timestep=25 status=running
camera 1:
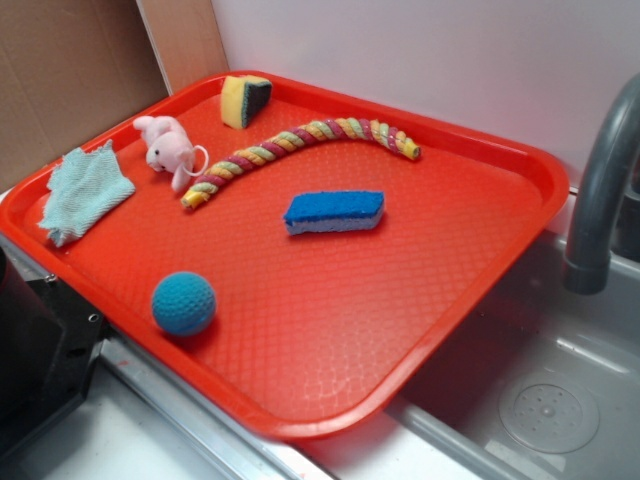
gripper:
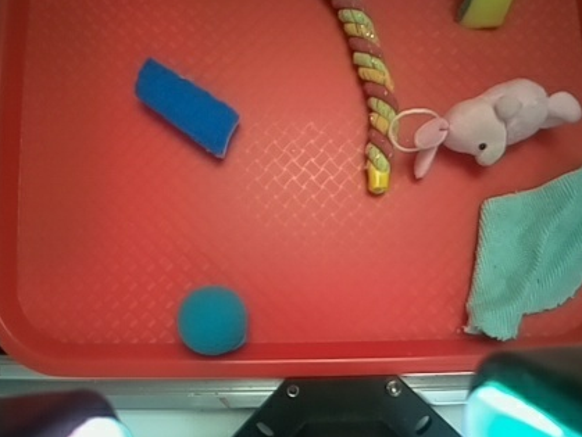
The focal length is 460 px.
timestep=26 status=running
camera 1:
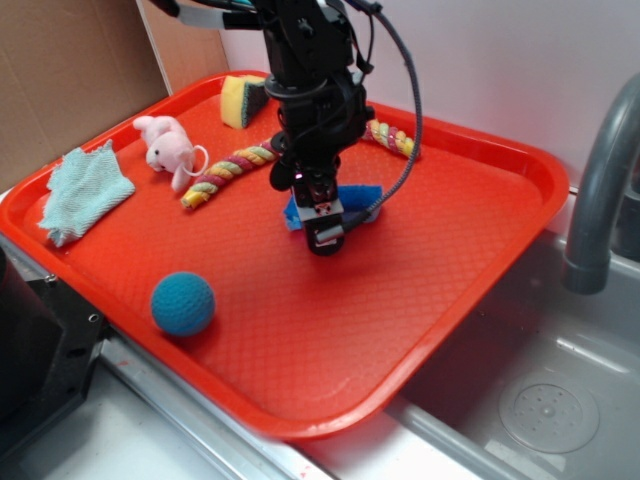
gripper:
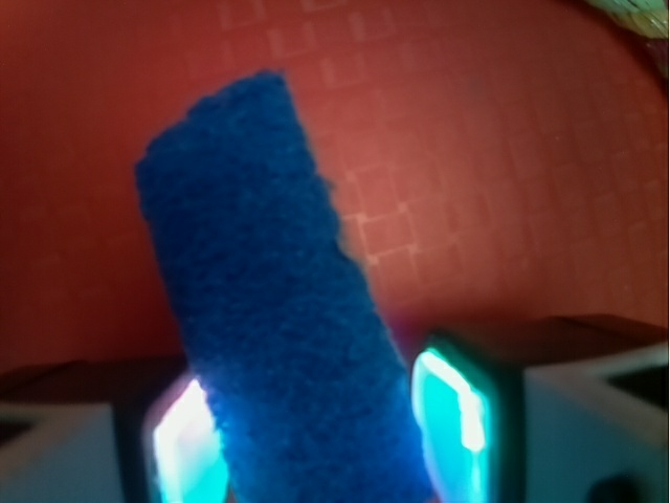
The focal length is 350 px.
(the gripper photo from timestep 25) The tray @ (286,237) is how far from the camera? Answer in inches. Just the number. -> 11.2
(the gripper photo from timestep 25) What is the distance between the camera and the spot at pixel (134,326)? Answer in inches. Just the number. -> 10.9
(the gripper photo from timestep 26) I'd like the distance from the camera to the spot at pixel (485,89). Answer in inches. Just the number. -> 2.7
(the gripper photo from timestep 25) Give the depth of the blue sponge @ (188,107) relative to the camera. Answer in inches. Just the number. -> 11.0
